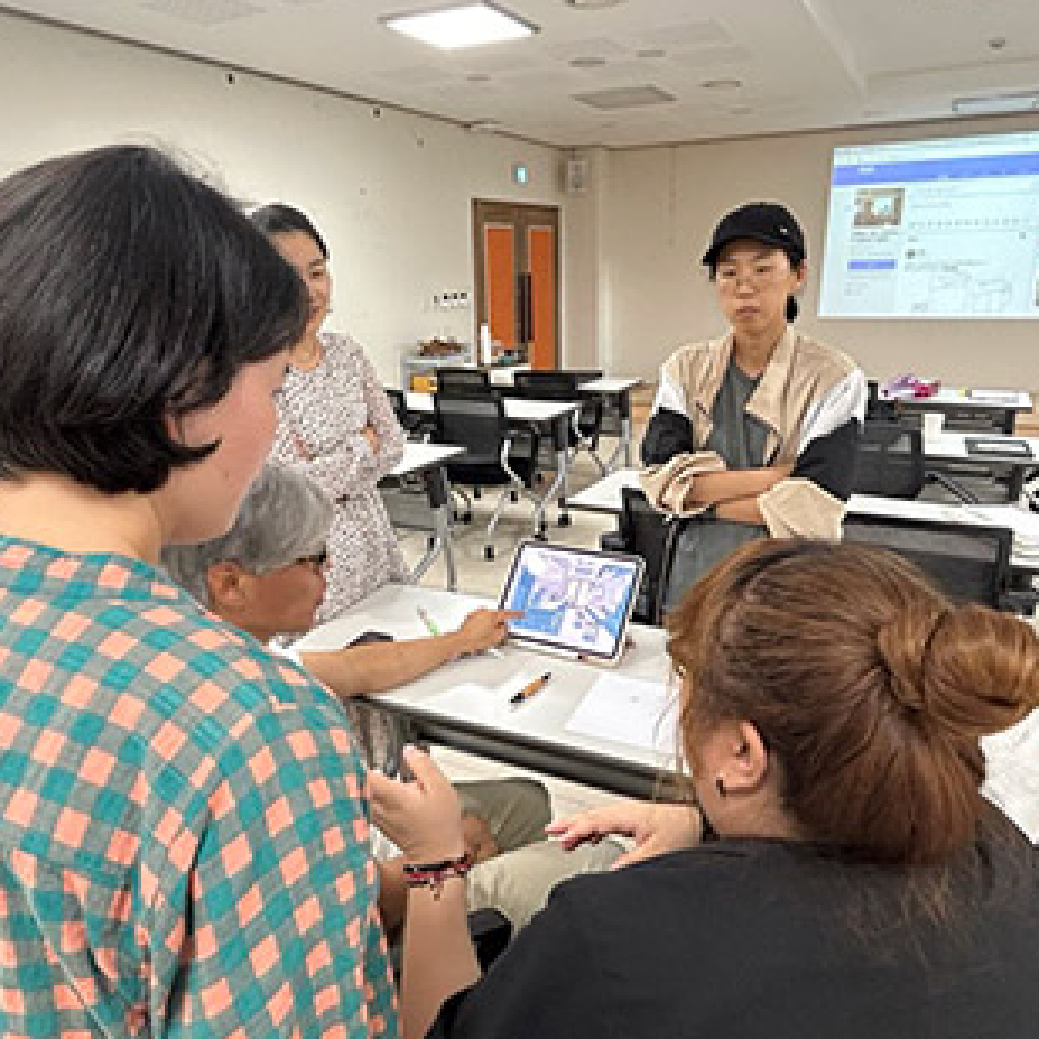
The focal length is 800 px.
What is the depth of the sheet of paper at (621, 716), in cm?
141.9
